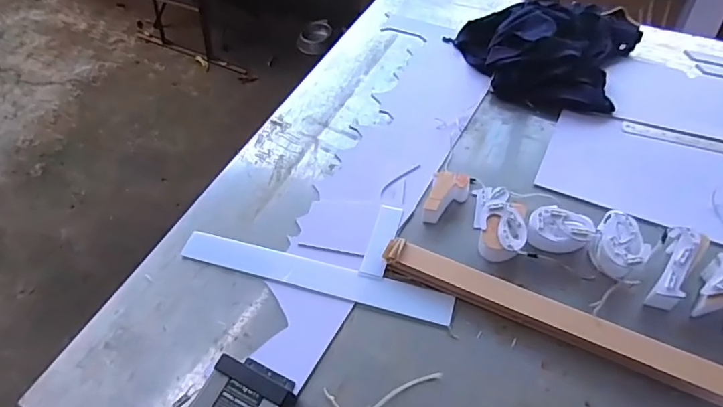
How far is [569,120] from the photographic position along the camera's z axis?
927 millimetres

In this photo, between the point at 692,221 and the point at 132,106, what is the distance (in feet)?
7.000

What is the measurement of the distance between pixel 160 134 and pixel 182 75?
422 millimetres

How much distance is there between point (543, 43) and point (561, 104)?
12.2 cm

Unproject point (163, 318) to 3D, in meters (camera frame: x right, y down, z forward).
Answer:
(-0.307, 0.178, 0.759)

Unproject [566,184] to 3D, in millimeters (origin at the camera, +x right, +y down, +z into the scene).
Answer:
(359, -33, 853)

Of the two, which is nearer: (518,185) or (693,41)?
(518,185)

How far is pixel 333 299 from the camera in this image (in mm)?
758

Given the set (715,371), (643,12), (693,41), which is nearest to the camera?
(715,371)

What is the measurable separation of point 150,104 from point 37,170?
0.530m

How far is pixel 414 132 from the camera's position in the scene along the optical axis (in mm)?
943

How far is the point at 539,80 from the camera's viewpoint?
36.83 inches

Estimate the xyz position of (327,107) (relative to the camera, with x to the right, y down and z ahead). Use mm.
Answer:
(-71, -199, 1011)

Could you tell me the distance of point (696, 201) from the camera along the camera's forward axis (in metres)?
0.793

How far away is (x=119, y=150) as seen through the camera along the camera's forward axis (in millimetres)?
1998

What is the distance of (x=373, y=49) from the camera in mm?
1103

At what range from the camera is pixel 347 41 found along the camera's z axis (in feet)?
3.696

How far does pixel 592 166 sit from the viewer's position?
2.862ft

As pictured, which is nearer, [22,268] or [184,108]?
[22,268]

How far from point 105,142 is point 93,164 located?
124mm

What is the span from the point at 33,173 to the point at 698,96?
2305 mm

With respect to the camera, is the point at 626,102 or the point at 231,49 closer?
the point at 626,102

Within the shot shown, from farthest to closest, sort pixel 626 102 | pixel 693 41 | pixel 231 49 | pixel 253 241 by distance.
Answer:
1. pixel 231 49
2. pixel 693 41
3. pixel 626 102
4. pixel 253 241
